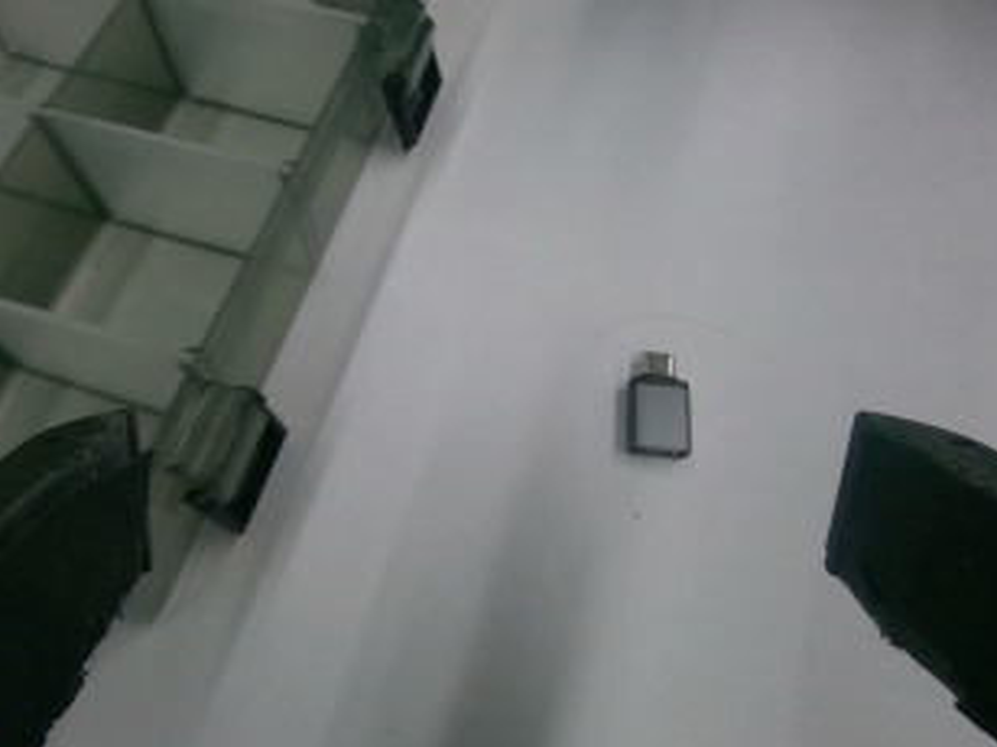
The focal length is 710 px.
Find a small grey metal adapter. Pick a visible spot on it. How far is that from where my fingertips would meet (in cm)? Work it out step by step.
Where the fingertips would meet: pixel (485, 436), depth ≈ 11.4 cm
Small grey metal adapter: pixel (657, 391), depth ≈ 17.2 cm
Ahead = object depth - fingertip depth = 17.2 - 11.4 = 5.8 cm
Right of the fingertips ≈ 4.7 cm
Down from the fingertips ≈ -0.7 cm
Distance = √(ahead² + right² + down²) = √(5.8² + 4.7² + (-0.7)²) = 7.5 cm
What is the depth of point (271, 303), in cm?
16.3
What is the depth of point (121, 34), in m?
0.182
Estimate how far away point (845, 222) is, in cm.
20.0
